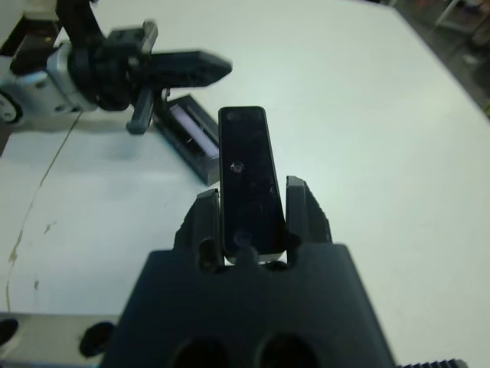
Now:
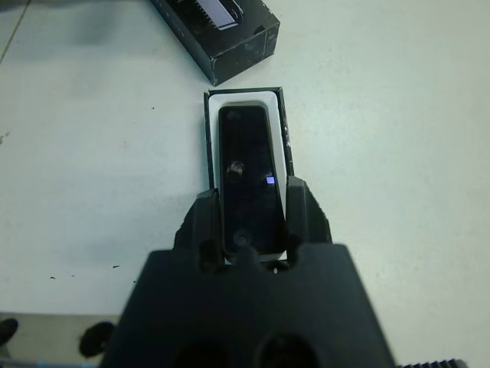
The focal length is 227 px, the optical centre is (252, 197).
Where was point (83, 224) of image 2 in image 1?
[114, 287]
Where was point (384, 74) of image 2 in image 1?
[310, 178]
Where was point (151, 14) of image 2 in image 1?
[164, 143]
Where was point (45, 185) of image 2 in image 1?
[84, 260]
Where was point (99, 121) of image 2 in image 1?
[127, 212]
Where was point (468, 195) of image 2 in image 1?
[370, 249]
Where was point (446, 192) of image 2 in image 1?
[356, 248]
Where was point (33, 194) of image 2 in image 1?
[73, 267]
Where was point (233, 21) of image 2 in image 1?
[219, 153]
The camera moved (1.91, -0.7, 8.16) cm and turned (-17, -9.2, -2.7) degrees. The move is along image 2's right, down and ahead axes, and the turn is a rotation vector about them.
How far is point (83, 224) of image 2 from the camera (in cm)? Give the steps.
In image 1: (114, 287)
Lens distortion: small
Without the rotation = (114, 287) rotated by (17, 9.2, 2.7) degrees = (165, 207)
Disparity in x = 165 - 83 = 82 px
Pixels from centre = 165 - 252 = -87 px
Depth = (focal length × move right - pixels from centre × move ahead) / disparity = (227 × 1.91 - (-87) × 8.16) / 82 = (433.57 - (-709.92)) / 82 = 1143.49 / 82 = 13.9 cm
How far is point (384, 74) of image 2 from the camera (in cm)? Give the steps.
In image 1: (310, 178)
Lens distortion: small
Without the rotation = (310, 178) rotated by (17, 9.2, 2.7) degrees = (360, 107)
Disparity in y = 107 - 74 = 33 px
Pixels from centre = 107 - 197 = -90 px
Depth = (focal length × move down - pixels from centre × move ahead) / disparity = (227 × (-0.7) - (-90) × 8.16) / 33 = (-158.9 - (-734.4)) / 33 = 575.5 / 33 = 17.4 cm
